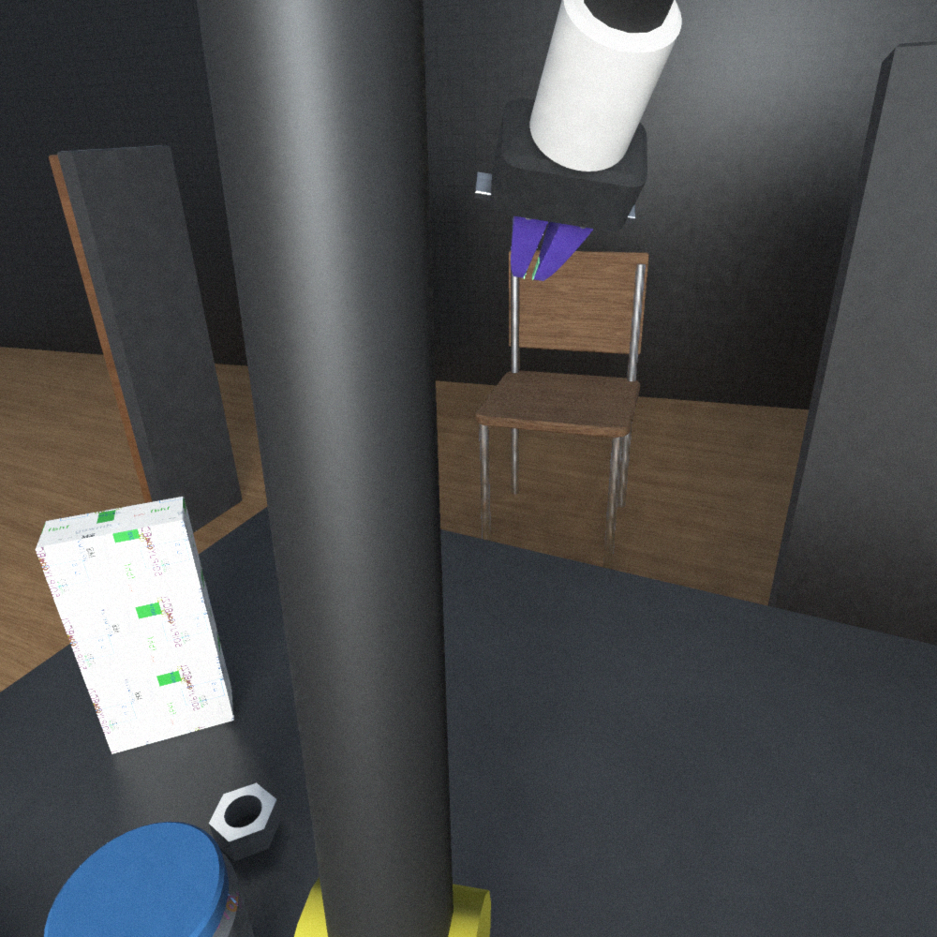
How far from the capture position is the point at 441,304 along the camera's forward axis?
11.151ft

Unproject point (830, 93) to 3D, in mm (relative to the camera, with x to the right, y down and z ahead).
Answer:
(1358, -1407, 2575)

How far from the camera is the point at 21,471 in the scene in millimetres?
2771

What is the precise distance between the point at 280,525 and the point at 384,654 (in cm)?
3.9

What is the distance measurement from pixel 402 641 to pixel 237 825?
0.405 m

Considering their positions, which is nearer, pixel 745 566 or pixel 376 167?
pixel 376 167

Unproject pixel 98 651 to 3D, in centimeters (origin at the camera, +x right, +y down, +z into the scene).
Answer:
(-26.6, 13.2, 49.4)

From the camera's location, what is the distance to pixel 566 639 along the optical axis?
2.090ft

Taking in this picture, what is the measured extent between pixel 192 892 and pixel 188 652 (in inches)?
8.83

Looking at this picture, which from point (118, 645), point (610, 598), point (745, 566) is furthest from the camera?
point (745, 566)

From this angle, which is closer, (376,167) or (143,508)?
(376,167)

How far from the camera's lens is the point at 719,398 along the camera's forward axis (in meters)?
3.201

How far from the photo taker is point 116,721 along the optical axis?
52.4cm

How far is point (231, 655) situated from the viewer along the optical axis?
2.070 ft

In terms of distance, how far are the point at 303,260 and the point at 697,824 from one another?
1.577ft

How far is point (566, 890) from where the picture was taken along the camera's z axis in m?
0.430

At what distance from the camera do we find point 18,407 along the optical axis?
135.01 inches

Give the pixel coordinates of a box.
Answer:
(139, 620)
